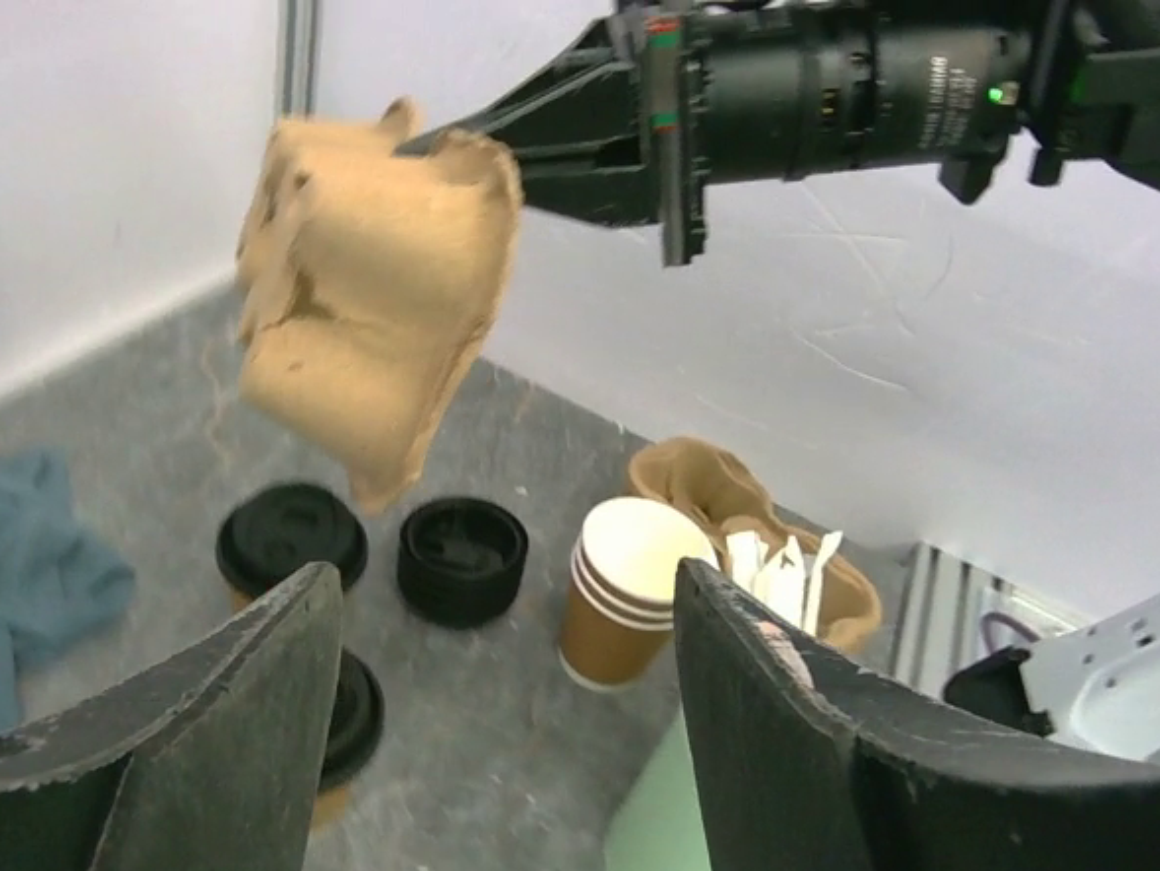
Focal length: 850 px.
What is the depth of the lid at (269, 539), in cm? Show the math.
True span ≈ 8.4 cm
Endpoints: (216, 544), (364, 532)
Span in the image = √((364 − 216)² + (544 − 532)²) = 148 px
Depth = focal length × true span ÷ span in the image = 850 × 8.4 ÷ 148 = 48.2 cm
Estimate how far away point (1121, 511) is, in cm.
70.1
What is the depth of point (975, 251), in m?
0.650
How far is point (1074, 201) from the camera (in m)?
0.604
